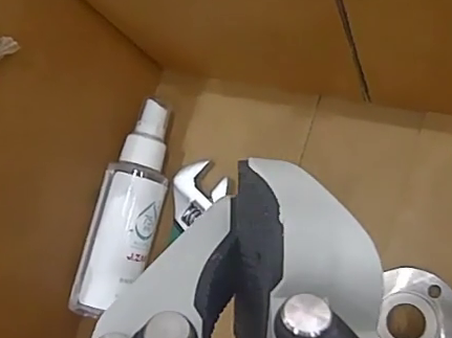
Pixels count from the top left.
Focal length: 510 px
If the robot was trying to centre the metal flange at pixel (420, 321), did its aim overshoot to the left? yes
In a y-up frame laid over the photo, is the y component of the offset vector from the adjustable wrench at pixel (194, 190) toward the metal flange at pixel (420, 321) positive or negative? negative
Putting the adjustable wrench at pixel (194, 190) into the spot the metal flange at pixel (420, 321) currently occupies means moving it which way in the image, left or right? right
